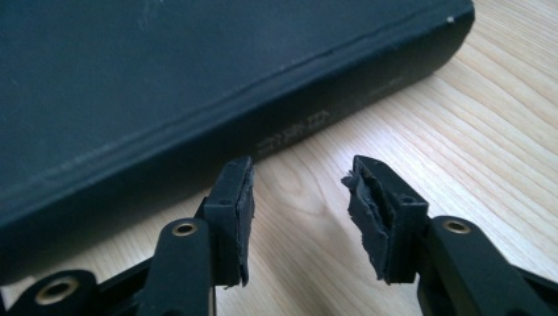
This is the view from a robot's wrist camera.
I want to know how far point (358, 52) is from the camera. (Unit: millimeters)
109 millimeters
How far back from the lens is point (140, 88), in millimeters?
107 millimeters
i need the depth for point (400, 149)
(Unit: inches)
5.2 inches
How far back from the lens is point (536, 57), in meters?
0.155 meters
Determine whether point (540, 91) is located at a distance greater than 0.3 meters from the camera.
nope
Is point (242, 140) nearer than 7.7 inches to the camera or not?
yep
